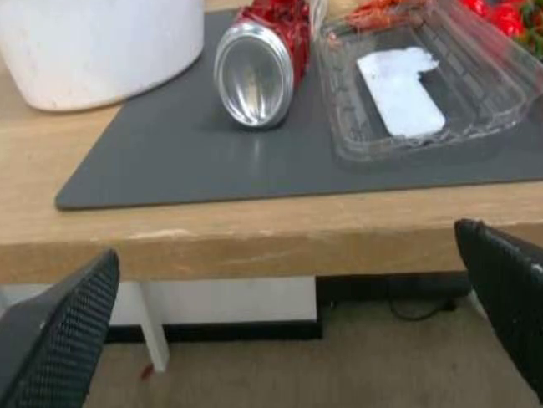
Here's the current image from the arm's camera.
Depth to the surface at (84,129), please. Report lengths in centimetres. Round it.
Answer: 34
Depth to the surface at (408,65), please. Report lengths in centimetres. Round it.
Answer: 33
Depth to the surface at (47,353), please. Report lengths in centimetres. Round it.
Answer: 8
